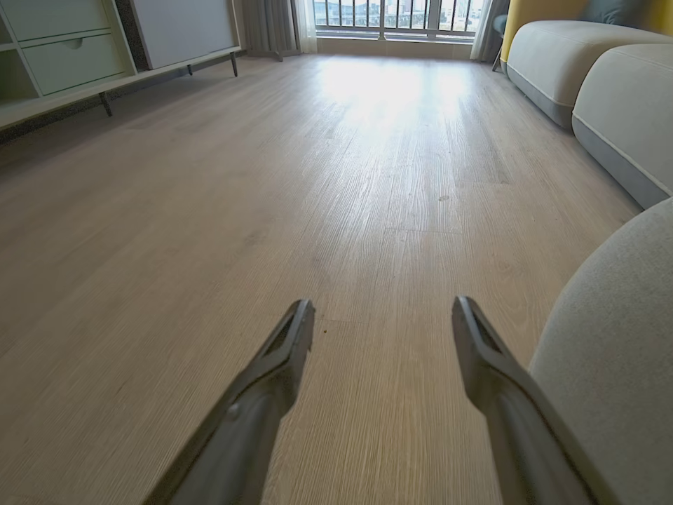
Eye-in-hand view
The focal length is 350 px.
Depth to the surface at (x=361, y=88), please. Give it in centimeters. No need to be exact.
roughly 198 centimeters

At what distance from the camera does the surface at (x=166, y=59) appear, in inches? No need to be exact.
roughly 64 inches

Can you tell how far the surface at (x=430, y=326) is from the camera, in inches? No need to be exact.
roughly 22 inches

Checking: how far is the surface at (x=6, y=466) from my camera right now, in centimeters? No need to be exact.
roughly 43 centimeters

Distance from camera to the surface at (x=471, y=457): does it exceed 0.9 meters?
nope

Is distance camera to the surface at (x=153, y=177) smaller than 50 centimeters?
nope

